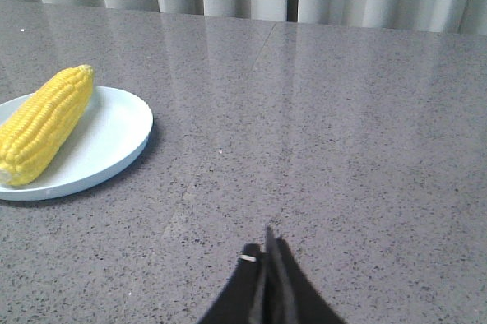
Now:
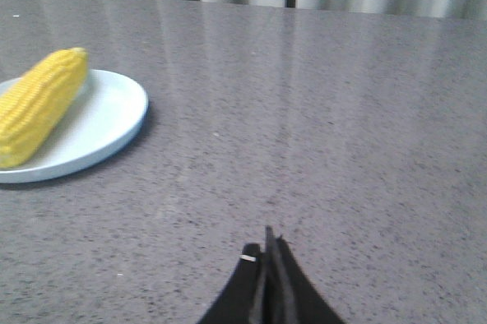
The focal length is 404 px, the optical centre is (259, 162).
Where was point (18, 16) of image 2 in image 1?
[24, 30]
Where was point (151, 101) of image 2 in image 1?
[157, 118]
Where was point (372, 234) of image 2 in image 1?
[373, 254]
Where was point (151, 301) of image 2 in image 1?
[161, 320]
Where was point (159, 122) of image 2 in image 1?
[164, 139]
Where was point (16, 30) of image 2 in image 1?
[23, 43]
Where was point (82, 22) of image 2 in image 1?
[87, 36]
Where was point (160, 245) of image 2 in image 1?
[168, 264]
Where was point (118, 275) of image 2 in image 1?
[129, 294]
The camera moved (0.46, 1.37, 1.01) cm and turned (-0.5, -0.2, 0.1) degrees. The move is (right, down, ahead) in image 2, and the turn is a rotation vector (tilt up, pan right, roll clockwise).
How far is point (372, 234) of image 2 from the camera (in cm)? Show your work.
Match in image 1: (373, 254)
Lens distortion: small
Corrected for the turn = (373, 254) rotated by (0.5, 0.2, -0.1) degrees = (374, 250)
Parallax in y = 250 − 234 = 16 px
Pixels from centre = 250 − 162 = 88 px
Depth = (focal length × move down − pixels from centre × move ahead) / parallax = (404 × 1.37 − 88 × 1.01) / 16 = (553.48 − 88.88) / 16 = 464.6 / 16 = 29.0 cm
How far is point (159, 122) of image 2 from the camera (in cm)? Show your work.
Match in image 1: (164, 139)
Lens distortion: small
Corrected for the turn = (164, 139) rotated by (0.5, 0.2, -0.1) degrees = (165, 136)
Parallax in y = 136 − 122 = 14 px
Pixels from centre = 136 − 162 = -26 px
Depth = (focal length × move down − pixels from centre × move ahead) / parallax = (404 × 1.37 − (-26) × 1.01) / 14 = (553.48 − (-26.26)) / 14 = 579.74 / 14 = 41.4 cm
